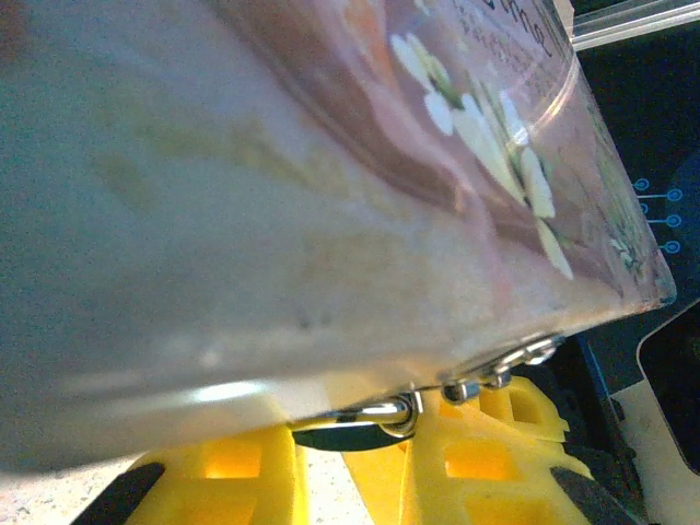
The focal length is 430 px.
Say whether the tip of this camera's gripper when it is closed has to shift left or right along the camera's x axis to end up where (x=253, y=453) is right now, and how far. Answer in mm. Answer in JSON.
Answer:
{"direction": "left", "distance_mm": 17}

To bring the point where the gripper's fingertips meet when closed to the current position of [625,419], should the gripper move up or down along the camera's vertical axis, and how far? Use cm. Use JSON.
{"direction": "down", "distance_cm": 2.1}

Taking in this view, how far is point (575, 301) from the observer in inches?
3.52

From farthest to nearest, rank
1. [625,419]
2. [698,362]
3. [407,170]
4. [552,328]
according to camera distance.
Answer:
1. [625,419]
2. [698,362]
3. [552,328]
4. [407,170]

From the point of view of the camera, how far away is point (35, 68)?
0.035 m

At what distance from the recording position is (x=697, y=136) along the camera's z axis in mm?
589

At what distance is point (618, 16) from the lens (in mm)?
639

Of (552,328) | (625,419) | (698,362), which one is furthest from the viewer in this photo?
(625,419)

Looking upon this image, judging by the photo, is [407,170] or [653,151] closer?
[407,170]

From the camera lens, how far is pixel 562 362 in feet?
0.520

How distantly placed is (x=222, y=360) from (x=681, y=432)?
139mm

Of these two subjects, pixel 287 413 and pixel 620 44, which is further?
pixel 620 44

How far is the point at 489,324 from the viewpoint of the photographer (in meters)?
0.068

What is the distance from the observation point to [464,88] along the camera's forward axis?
0.078m

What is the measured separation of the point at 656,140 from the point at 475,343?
2.384ft

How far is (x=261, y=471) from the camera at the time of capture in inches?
2.48

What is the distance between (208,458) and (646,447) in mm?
148

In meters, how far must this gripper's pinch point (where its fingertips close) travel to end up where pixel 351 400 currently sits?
0.035

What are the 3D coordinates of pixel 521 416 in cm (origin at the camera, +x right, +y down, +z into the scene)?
(5.4, 4.9, 13.3)

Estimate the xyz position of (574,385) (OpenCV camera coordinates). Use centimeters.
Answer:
(8.1, 4.5, 15.2)

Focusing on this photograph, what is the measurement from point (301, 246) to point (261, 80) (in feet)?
0.062

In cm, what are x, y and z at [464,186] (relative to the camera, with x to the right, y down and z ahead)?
(1.9, -1.3, 7.1)

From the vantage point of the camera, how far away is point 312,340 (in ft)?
0.162

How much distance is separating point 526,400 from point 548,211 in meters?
0.070

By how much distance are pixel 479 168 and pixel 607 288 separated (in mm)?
54

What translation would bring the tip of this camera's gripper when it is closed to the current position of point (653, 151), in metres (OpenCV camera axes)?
(0.446, -0.197, 0.526)

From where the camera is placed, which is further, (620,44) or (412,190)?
(620,44)
